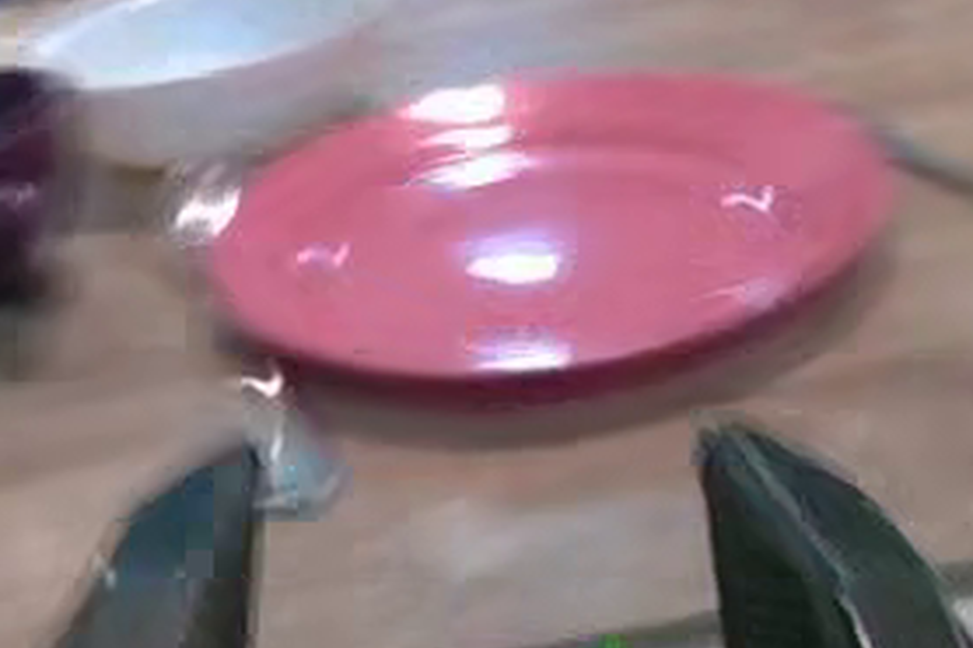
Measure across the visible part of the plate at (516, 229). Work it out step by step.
Actual size ≈ 21.0 cm
Opposite edges: (210, 262), (892, 190)
Size in the image = √((892 − 210)² + (262 − 190)²) = 686 px
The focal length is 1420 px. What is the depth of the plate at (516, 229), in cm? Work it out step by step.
Depth = focal length × actual size / size in the image = 1420 × 21.0 / 686 = 43.5 cm
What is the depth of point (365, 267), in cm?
44.1
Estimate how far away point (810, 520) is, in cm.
8.9
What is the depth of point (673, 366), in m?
0.375
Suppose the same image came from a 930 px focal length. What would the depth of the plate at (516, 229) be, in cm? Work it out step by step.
Depth = focal length × actual size / size in the image = 930 × 21.0 / 686 = 28.5 cm
